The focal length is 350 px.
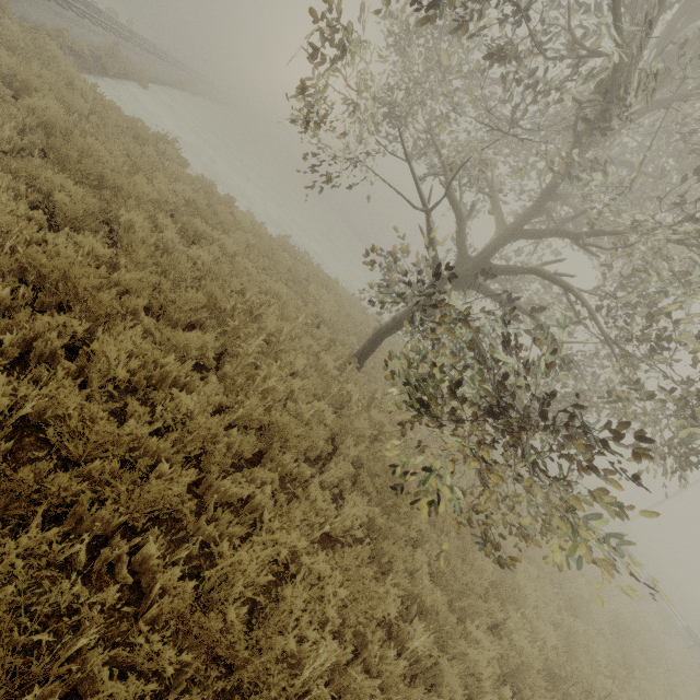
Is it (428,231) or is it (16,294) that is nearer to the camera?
(16,294)

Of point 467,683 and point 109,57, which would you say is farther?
point 109,57

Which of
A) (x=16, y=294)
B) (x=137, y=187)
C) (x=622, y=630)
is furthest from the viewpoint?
(x=622, y=630)

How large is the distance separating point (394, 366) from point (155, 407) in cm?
851

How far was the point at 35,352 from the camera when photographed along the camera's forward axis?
348 cm

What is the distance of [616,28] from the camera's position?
4.63 m

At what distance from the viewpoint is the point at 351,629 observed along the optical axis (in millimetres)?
3791

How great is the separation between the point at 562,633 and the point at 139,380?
10.1m

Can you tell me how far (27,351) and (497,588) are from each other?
825cm

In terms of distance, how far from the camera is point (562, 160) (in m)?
5.73

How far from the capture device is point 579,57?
487 cm

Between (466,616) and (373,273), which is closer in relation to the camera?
(466,616)

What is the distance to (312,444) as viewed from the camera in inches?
217

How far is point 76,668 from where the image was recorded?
7.39 feet

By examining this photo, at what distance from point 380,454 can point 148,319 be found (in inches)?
180

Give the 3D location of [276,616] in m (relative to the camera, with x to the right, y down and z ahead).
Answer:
(-0.76, 2.73, 3.58)

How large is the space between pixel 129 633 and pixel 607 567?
4.26 m

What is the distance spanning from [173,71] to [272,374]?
3327 centimetres

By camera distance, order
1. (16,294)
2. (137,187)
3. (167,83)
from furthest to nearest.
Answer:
1. (167,83)
2. (137,187)
3. (16,294)

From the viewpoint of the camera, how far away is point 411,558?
5371 millimetres

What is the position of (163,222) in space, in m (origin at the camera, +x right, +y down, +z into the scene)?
(-3.86, -2.64, 7.25)

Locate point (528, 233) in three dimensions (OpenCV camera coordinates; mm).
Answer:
(3934, -2562, 7699)
